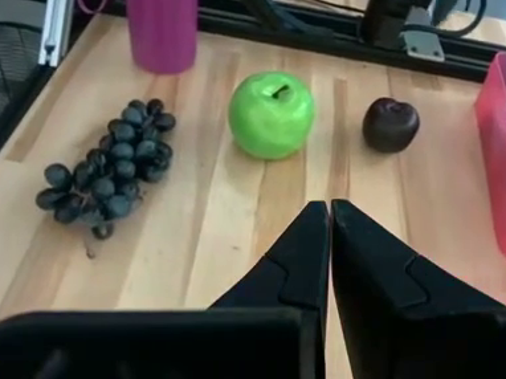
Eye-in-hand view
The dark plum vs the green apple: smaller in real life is the dark plum.
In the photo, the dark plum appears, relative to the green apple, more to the right.
